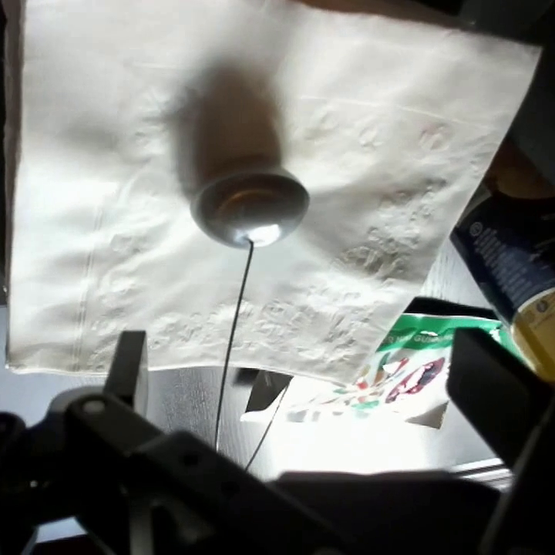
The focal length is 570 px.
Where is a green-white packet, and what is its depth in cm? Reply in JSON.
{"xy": [414, 362], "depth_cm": 44.8}
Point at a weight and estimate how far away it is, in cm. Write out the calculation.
Location: (250, 211)
Endpoints: (192, 213), (309, 204)
Apparent span = √((309 - 192)² + (213 - 204)²) = 117 px
True span ≈ 4.0 cm
Distance from the camera = focal length × true span / apparent span = 570 × 4.0 / 117 = 19.5 cm
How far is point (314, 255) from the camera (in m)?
0.227
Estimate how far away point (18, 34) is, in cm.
14.7
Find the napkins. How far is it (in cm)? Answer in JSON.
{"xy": [161, 301], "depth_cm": 23.5}
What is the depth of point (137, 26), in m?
0.152
